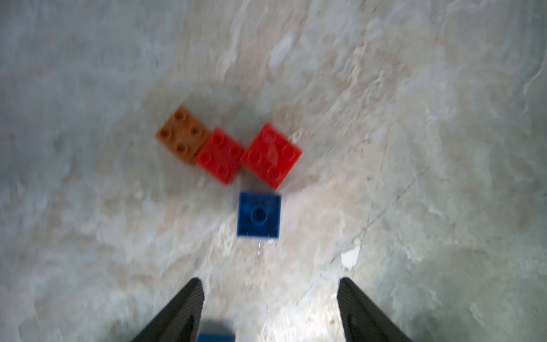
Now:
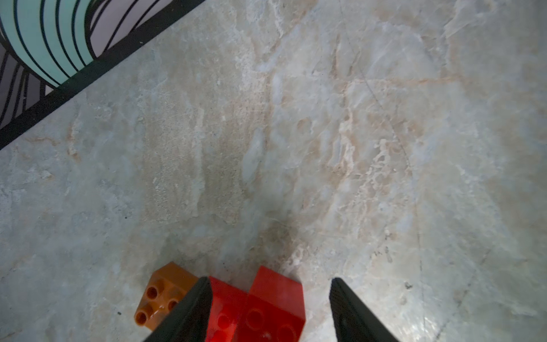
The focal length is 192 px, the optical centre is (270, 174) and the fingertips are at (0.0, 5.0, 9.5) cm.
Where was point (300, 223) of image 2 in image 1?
[305, 112]
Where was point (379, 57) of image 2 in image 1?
[398, 8]
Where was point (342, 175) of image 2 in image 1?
[346, 86]
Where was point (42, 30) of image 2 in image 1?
out of view
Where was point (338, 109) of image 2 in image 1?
[358, 36]
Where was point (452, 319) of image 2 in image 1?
[391, 206]
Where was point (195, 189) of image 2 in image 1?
[226, 60]
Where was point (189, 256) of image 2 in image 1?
[207, 113]
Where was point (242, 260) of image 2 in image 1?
[252, 128]
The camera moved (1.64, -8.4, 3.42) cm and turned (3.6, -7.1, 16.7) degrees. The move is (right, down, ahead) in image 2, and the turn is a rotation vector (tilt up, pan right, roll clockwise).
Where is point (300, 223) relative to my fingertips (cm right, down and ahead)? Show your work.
In image 1: (305, 112)
Lens distortion: small
Corrected for the turn = (305, 112) rotated by (-3.6, 7.1, -16.7) degrees = (311, 113)
Parallax in y = 113 - 223 = -110 px
Pixels from centre = 113 - 174 = -61 px
Depth = (focal length * move down - pixels from centre * move ahead) / parallax = (192 * (-8.4) - (-61) * 3.42) / (-110) = (-1612.8 - (-208.62)) / (-110) = -1404.18 / (-110) = 12.8 cm
Right of the camera = (x - centre x) * depth / focal length = (300 - 270) * 12.8 / 192 = 2.0 cm
Down from the camera = (y - centre y) * depth / focal length = (223 - 174) * 12.8 / 192 = 3.3 cm
From the fingertips = (right, down, depth) - fingertips = (2.0, 3.3, 12.8) - (0.0, 5.0, 9.5) = (2.0, -1.7, 3.3) cm
Between the fingers? no
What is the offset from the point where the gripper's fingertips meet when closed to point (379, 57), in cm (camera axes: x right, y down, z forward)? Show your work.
In image 1: (398, 8)
Lens distortion: small
Corrected for the turn = (398, 8) rotated by (-3.6, 7.1, -16.7) degrees = (371, -16)
Parallax in y = -16 - 57 = -73 px
Pixels from centre = -16 - 174 = -190 px
Depth = (focal length * move down - pixels from centre * move ahead) / parallax = (192 * (-8.4) - (-190) * 3.42) / (-73) = (-1612.8 - (-649.8)) / (-73) = -963 / (-73) = 13.2 cm
Right of the camera: about 7.6 cm
Down from the camera: about -7.5 cm
From the fingertips = (right, down, depth) - fingertips = (7.6, -7.5, 13.2) - (0.0, 5.0, 9.5) = (7.6, -12.5, 3.7) cm
Between the fingers? no
